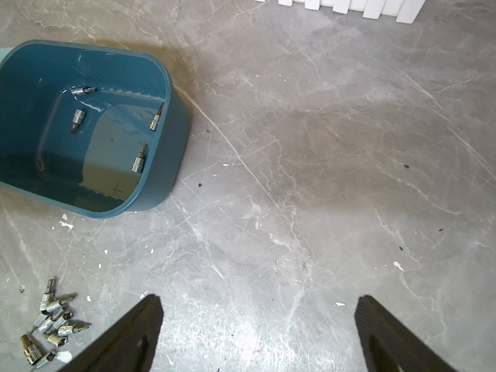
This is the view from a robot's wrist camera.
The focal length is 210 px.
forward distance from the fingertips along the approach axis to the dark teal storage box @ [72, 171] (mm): 206
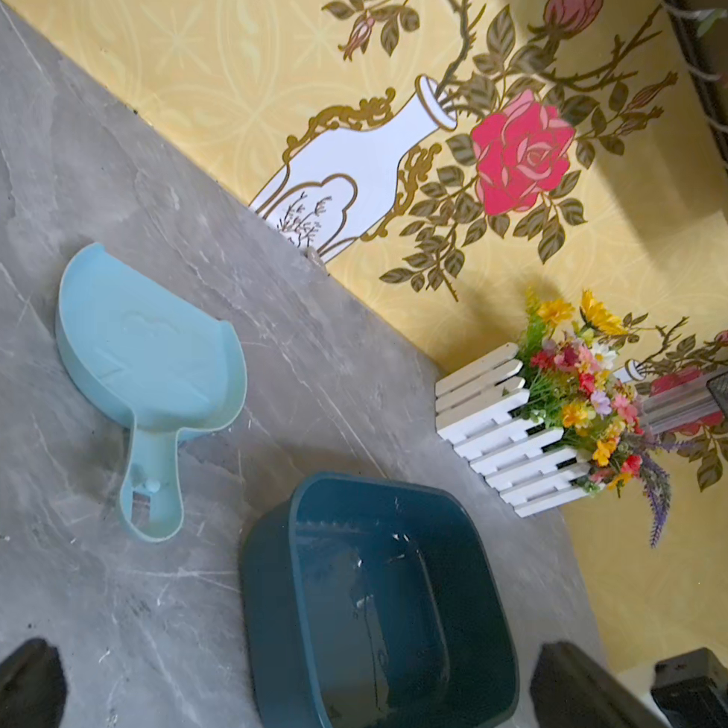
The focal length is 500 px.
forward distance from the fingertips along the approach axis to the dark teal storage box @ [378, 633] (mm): 216
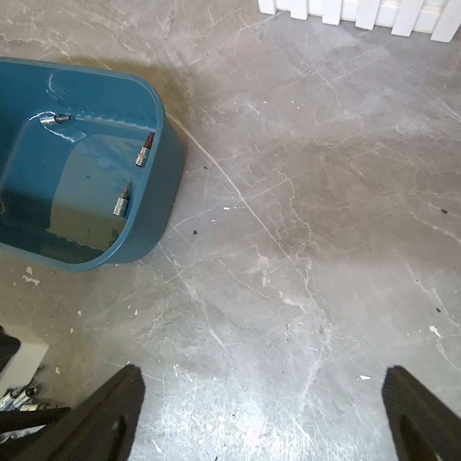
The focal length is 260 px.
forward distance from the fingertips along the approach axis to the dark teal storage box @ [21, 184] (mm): 234
